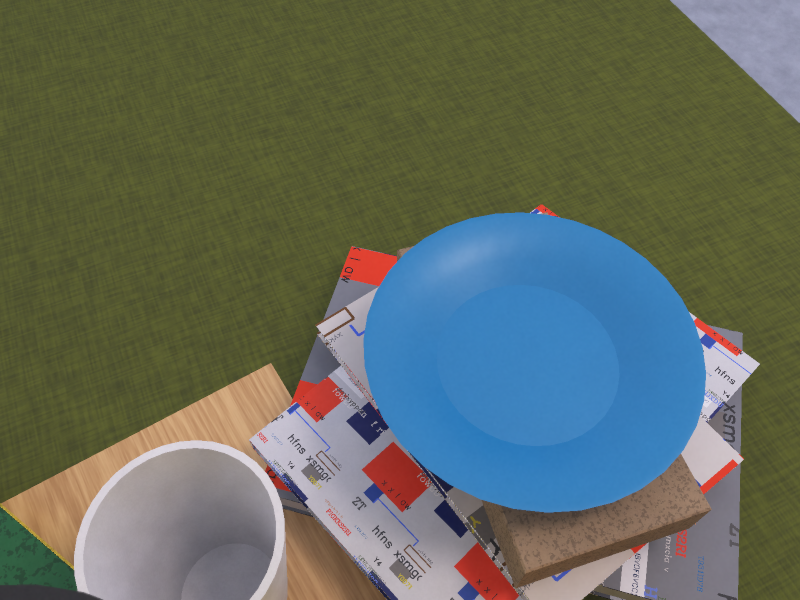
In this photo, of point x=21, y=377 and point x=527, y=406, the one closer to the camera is point x=527, y=406.
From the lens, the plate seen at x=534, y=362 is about 31.6 centimeters away.
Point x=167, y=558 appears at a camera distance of 31.0 centimeters.
